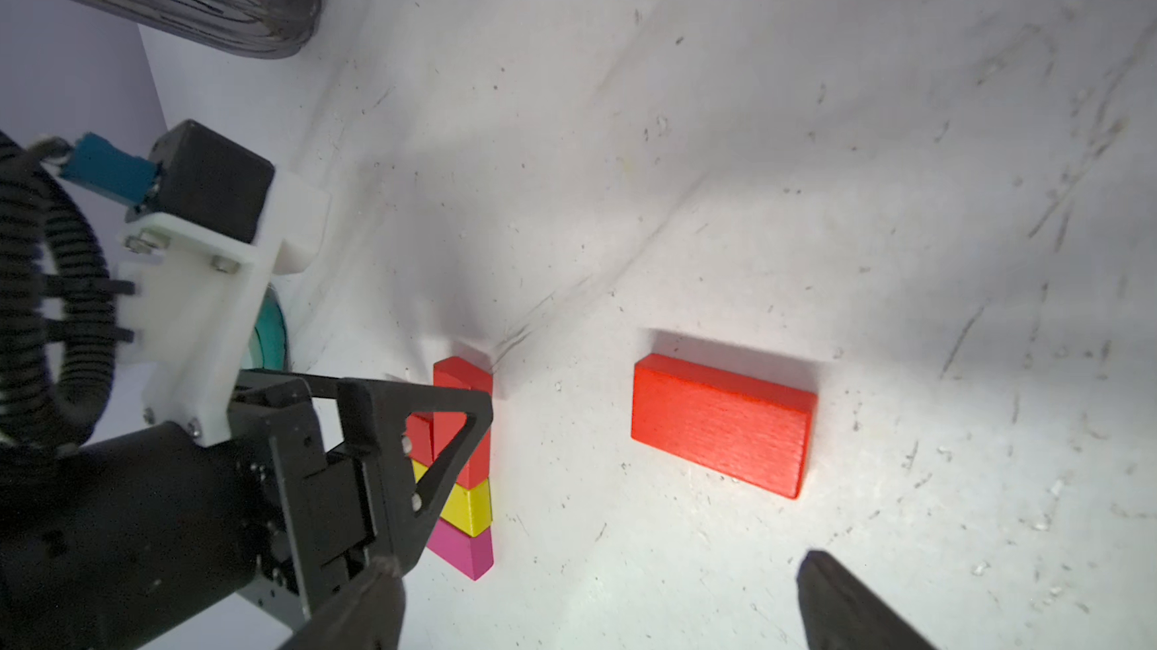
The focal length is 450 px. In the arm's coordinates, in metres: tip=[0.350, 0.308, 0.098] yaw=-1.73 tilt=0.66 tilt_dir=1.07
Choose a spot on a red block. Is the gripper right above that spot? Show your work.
Red block: pixel (725, 421)
Where the gripper would land: (717, 448)
Offset right in the image ≈ 0.002 m
Offset up in the image ≈ 0.009 m
Image right, in the arm's axes = (cos(yaw), sin(yaw)) = (cos(-1.73), sin(-1.73)) = (-0.159, -0.987)
Image up, in the arm's axes = (-sin(yaw), cos(yaw)) = (0.987, -0.159)
Move = offset right × image right + offset up × image up = 0.002 × (-0.159, -0.987) + 0.009 × (0.987, -0.159) = (0.009, -0.003) m
Target = tip + move = (0.350, 0.308) + (0.009, -0.003) = (0.359, 0.305) m
Length of the move = √(0.009² + (-0.003)²) = 0.009 m
Lined up (within 0.02 m)? 0.009 < 0.02, so yes
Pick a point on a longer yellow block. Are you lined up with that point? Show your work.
Longer yellow block: pixel (465, 511)
Where the gripper would land: (717, 448)
Offset right in the image ≈ -0.138 m
Offset up in the image ≈ -0.081 m
Image right, in the arm's axes = (cos(yaw), sin(yaw)) = (cos(-1.73), sin(-1.73)) = (-0.159, -0.987)
Image up, in the arm's axes = (-sin(yaw), cos(yaw)) = (0.987, -0.159)
Move = offset right × image right + offset up × image up = -0.138 × (-0.159, -0.987) + (-0.081) × (0.987, -0.159) = (-0.058, 0.149) m
Target = tip + move = (0.350, 0.308) + (-0.058, 0.149) = (0.292, 0.457) m
Length of the move = √((-0.058)² + 0.149²) = 0.160 m
Lined up (within 0.02 m)? 0.160 ≥ 0.02, so no
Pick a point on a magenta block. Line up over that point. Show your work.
Magenta block: pixel (469, 553)
Where the gripper would land: (717, 448)
Offset right in the image ≈ -0.138 m
Offset up in the image ≈ -0.106 m
Image right, in the arm's axes = (cos(yaw), sin(yaw)) = (cos(-1.73), sin(-1.73)) = (-0.159, -0.987)
Image up, in the arm's axes = (-sin(yaw), cos(yaw)) = (0.987, -0.159)
Move = offset right × image right + offset up × image up = -0.138 × (-0.159, -0.987) + (-0.106) × (0.987, -0.159) = (-0.083, 0.153) m
Target = tip + move = (0.350, 0.308) + (-0.083, 0.153) = (0.267, 0.461) m
Length of the move = √((-0.083)² + 0.153²) = 0.174 m
Lined up before the move (within 0.02 m)? 0.174 ≥ 0.02, so no
